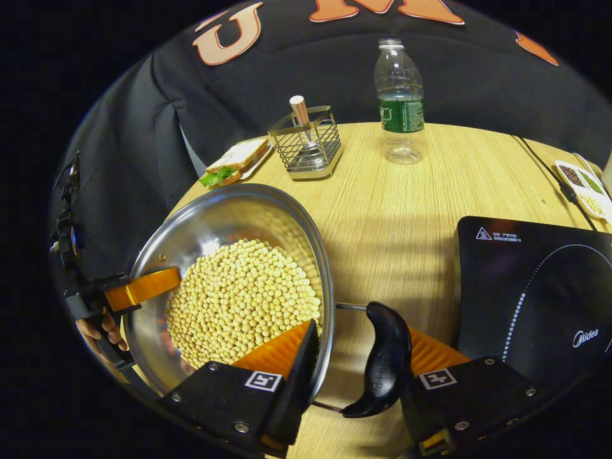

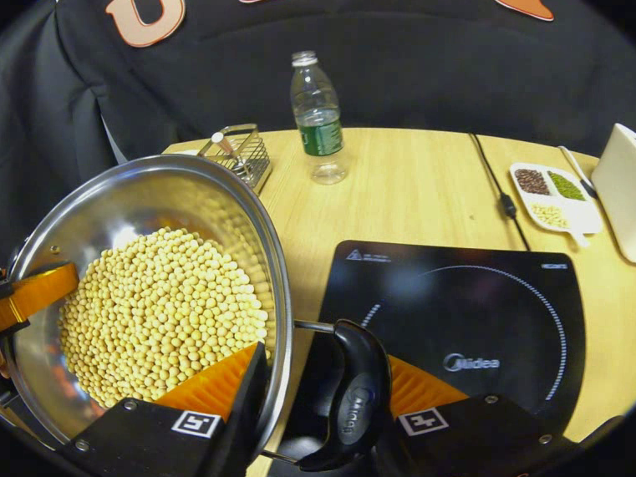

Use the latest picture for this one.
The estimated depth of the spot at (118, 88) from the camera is 16.9 inches.
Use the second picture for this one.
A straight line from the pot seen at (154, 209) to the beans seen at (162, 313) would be 3.7 inches long.
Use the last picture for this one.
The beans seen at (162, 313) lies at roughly 6.2 inches from the camera.
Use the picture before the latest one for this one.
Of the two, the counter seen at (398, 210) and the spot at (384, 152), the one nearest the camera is the counter seen at (398, 210).
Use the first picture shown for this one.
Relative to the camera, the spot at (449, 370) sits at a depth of 1.9 inches.
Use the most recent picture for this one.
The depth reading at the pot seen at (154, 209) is 7.3 inches.
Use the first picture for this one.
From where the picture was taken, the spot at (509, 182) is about 6.9 inches away.
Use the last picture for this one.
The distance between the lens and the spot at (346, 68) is 15.2 inches.
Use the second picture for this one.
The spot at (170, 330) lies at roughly 6.0 inches from the camera.
